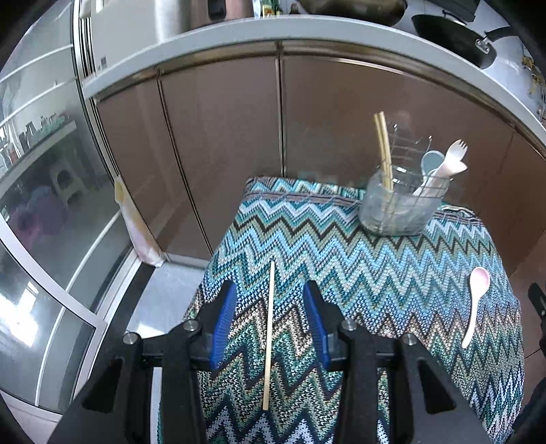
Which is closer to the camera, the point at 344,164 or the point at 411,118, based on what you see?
the point at 411,118

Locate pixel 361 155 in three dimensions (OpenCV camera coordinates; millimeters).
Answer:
(182, -150, 374)

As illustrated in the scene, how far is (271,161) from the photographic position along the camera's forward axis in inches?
16.98

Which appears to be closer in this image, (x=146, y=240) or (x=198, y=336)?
(x=198, y=336)

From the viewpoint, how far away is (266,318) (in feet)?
0.784

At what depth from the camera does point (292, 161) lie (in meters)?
0.423

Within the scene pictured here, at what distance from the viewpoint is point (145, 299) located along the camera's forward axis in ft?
2.503

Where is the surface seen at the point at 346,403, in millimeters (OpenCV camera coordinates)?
(22, 50, 42)

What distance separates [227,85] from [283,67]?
11.1 centimetres

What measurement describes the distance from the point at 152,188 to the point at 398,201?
62.2 cm

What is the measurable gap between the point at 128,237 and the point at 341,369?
110.2 centimetres

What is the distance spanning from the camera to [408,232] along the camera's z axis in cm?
31.3

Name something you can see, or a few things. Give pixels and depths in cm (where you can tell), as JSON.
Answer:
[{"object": "glass sliding door", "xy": [44, 205]}, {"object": "holder", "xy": [399, 205], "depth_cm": 27.1}, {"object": "single wooden chopstick", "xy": [269, 336], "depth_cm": 22.1}, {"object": "zigzag cloth", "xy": [375, 266], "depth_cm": 28.3}, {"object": "spoon", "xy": [476, 301]}]

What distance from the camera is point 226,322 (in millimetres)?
90

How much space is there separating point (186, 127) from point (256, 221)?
27.0 centimetres

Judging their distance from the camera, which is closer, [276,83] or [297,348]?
[297,348]

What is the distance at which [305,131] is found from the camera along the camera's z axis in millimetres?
367

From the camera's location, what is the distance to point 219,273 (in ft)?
0.884
